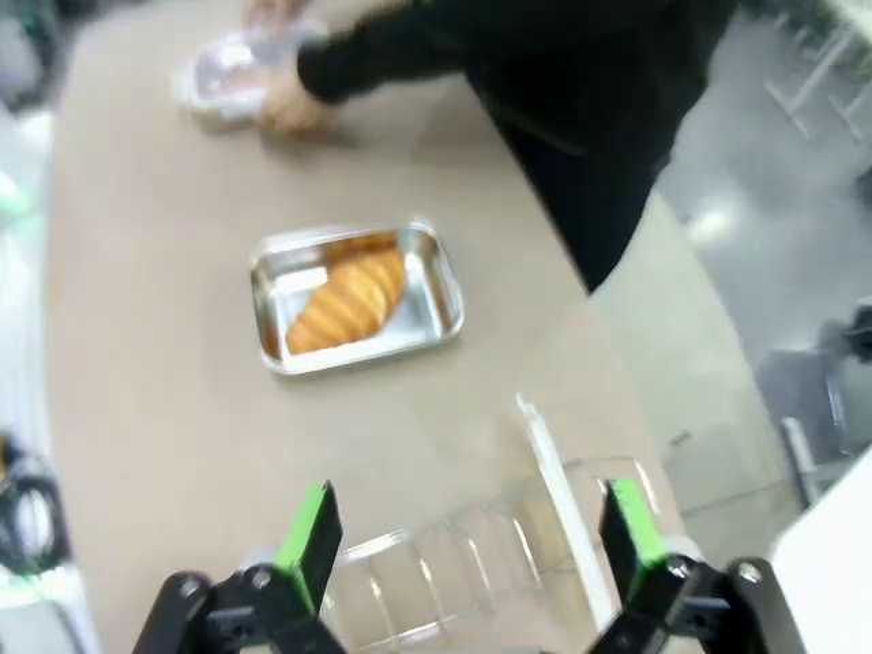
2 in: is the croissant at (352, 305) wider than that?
Yes.

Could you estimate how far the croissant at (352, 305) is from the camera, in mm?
That's 440 mm.

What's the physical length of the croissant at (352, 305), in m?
It comes to about 0.104 m.

